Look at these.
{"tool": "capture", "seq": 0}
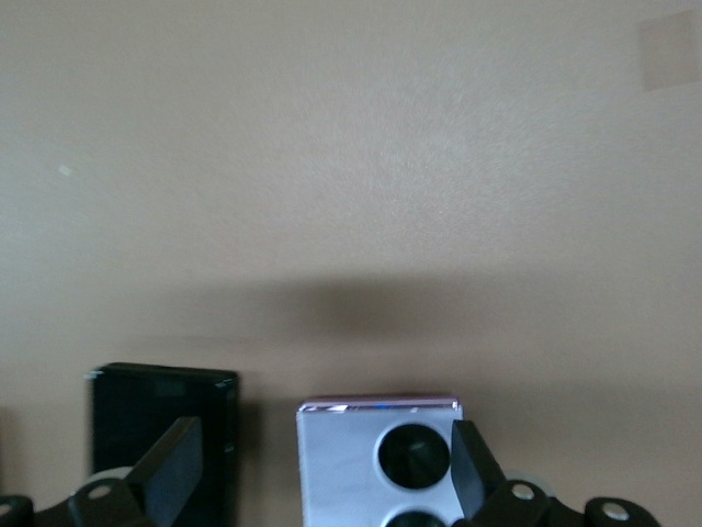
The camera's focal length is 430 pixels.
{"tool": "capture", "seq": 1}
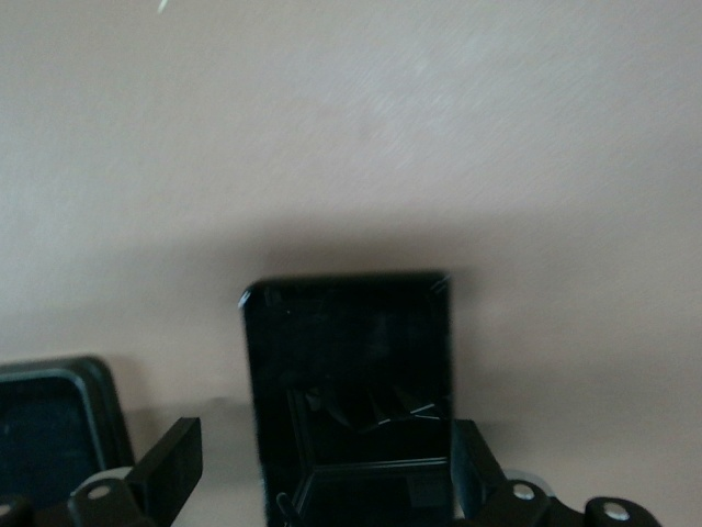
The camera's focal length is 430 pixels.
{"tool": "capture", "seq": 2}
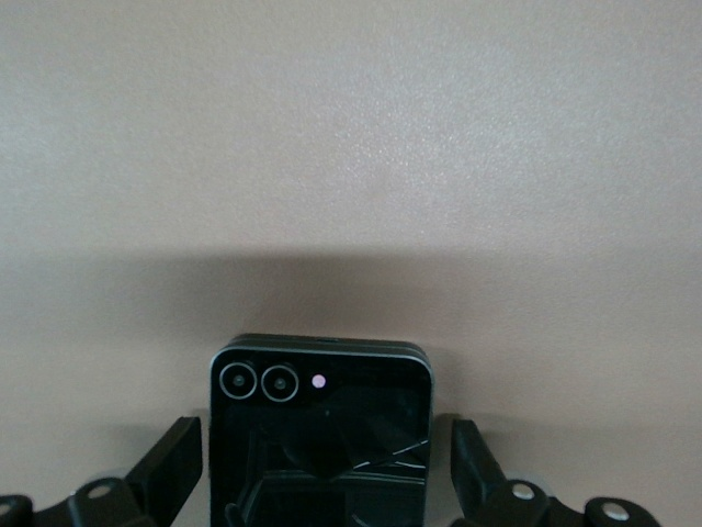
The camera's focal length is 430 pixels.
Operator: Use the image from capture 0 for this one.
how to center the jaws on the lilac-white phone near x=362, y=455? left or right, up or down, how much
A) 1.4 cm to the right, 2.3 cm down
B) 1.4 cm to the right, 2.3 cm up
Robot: A
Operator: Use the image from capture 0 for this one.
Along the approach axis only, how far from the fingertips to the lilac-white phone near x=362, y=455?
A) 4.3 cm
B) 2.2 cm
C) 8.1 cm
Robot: B
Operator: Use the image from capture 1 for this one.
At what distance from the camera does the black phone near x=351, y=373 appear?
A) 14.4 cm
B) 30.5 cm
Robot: A
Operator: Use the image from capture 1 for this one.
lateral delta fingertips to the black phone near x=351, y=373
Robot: 0.9 cm to the right
